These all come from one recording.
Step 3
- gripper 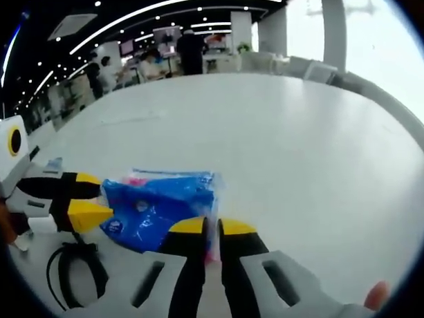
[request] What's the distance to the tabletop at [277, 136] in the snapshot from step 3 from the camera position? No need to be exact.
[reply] 0.24 m
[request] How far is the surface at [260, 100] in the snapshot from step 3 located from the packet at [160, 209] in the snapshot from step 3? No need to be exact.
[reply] 0.39 m
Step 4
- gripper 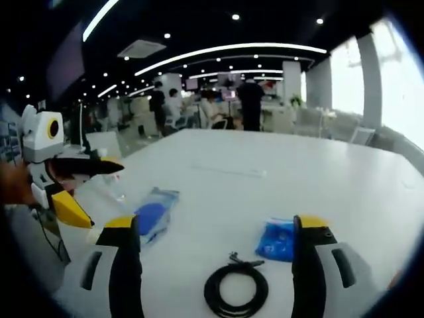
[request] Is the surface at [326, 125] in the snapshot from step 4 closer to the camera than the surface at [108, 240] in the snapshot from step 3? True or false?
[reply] false
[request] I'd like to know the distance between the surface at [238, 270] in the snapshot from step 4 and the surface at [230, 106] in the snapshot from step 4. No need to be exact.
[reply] 3.54 m
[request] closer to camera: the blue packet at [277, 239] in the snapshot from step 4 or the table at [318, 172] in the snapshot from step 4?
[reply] the blue packet
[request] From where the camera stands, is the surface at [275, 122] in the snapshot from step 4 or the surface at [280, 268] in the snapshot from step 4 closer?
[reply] the surface at [280, 268] in the snapshot from step 4
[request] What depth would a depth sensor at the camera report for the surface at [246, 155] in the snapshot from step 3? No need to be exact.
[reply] 0.21 m
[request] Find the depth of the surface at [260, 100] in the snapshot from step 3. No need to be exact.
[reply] 0.39 m
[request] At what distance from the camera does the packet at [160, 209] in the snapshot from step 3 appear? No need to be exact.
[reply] 0.13 m
